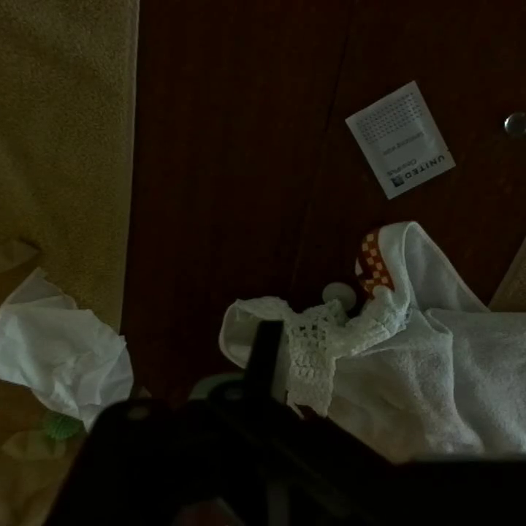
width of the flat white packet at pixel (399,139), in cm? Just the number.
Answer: 6.4
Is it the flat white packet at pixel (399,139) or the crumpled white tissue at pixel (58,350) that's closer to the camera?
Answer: flat white packet
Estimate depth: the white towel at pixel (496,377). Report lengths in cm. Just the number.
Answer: 53.0
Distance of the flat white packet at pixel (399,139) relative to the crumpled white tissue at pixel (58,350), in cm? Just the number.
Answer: 38.4
